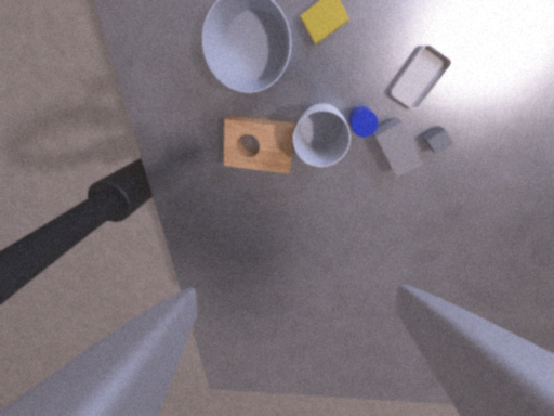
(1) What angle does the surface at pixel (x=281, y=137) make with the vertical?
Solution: 90 deg
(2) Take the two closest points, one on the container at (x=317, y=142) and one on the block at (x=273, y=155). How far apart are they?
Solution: 0.5 centimetres
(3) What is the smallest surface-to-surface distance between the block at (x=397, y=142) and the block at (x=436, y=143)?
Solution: 2.1 centimetres
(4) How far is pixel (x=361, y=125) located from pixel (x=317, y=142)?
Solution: 8.8 centimetres
